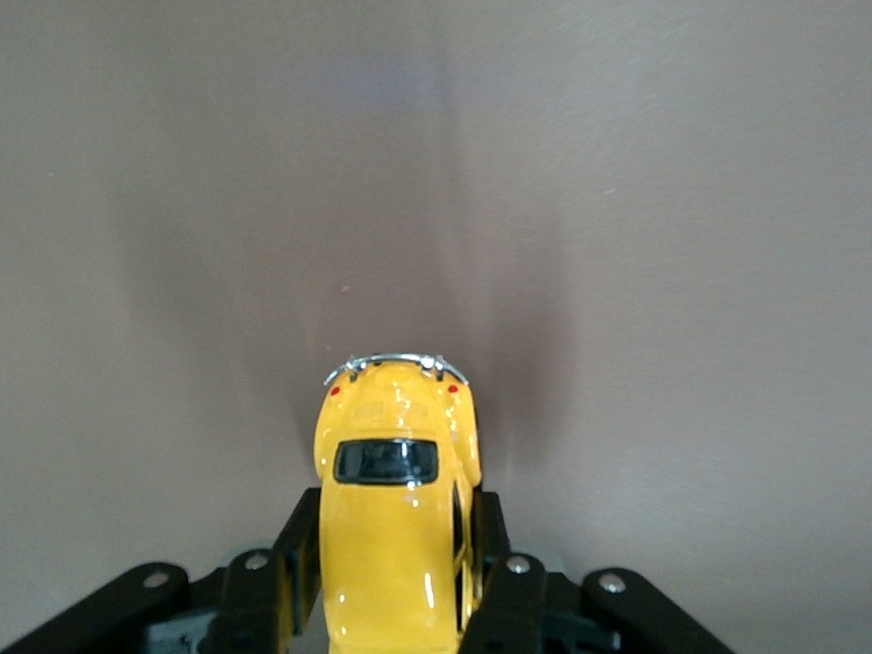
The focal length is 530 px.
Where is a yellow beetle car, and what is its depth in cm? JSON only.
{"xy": [398, 466], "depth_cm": 12.8}
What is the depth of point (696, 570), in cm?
16.4
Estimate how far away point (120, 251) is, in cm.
17.4
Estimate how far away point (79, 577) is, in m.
0.195
